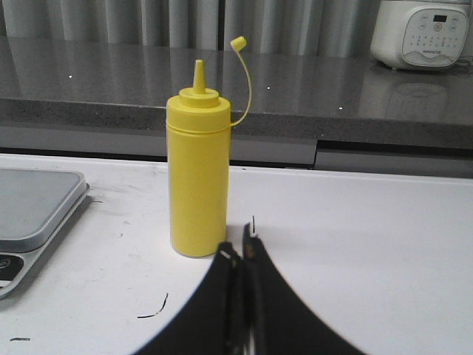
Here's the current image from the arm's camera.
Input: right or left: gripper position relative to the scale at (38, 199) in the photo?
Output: Right.
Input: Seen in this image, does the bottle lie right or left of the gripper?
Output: Left.
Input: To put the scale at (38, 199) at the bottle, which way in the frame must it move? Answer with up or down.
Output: Up.
